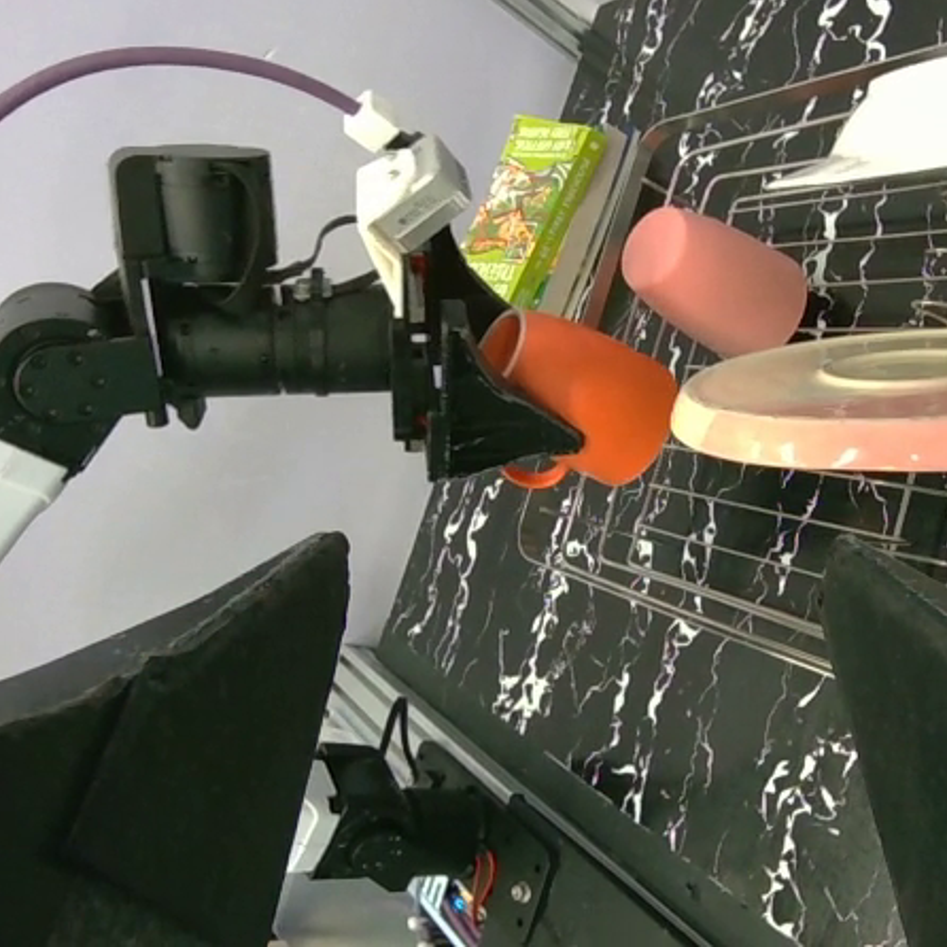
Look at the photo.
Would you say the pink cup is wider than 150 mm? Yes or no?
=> No.
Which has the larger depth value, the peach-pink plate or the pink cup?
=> Farther: the pink cup
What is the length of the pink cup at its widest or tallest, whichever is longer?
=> I'd put the pink cup at 120 mm.
